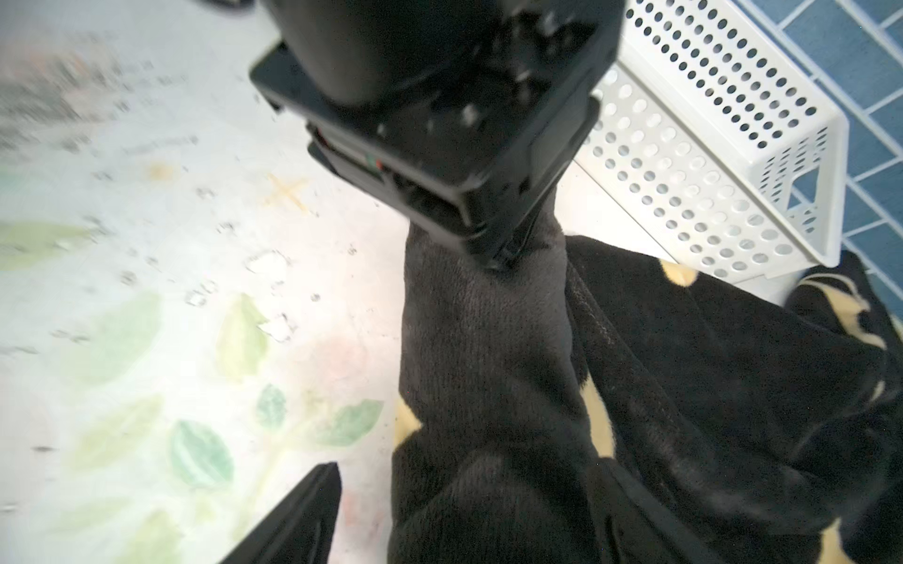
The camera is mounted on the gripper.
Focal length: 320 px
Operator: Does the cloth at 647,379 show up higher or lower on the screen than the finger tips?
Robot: higher
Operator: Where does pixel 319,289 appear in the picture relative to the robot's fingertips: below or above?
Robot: above
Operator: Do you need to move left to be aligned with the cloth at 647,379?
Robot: no
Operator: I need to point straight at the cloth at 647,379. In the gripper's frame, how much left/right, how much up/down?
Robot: right 11.9 centimeters, then down 4.7 centimeters
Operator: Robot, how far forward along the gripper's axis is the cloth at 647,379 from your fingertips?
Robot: approx. 9.1 centimeters
